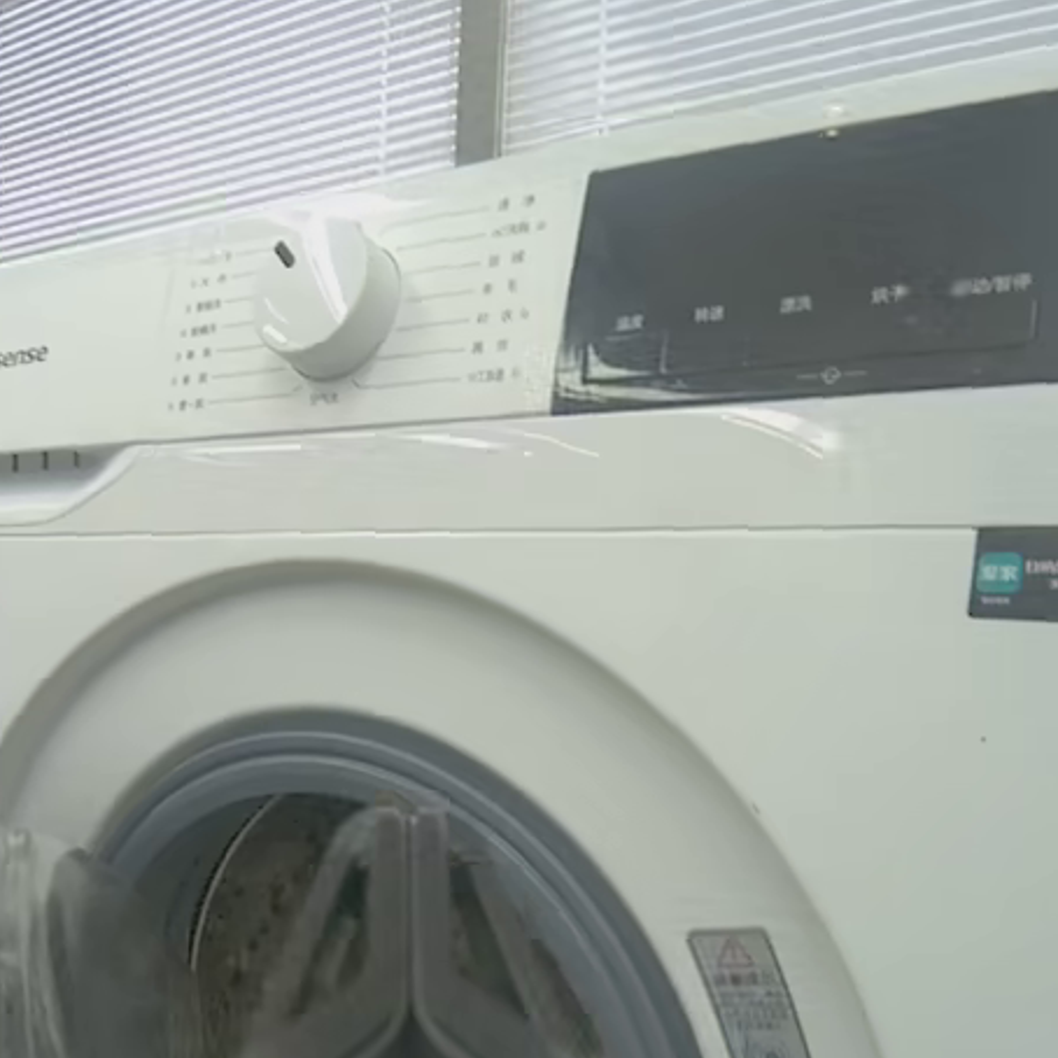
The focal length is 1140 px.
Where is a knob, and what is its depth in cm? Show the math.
Pixel: (329, 271)
Opposite edges: (327, 217), (327, 381)
Size in pixels = 381 − 217 = 164 px
True size ≈ 5.6 cm
Depth = focal length × true size ÷ size in pixels = 1140 × 5.6 ÷ 164 = 38.9 cm
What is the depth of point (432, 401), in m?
0.381
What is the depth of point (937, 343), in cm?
29.7
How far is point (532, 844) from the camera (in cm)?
37.6
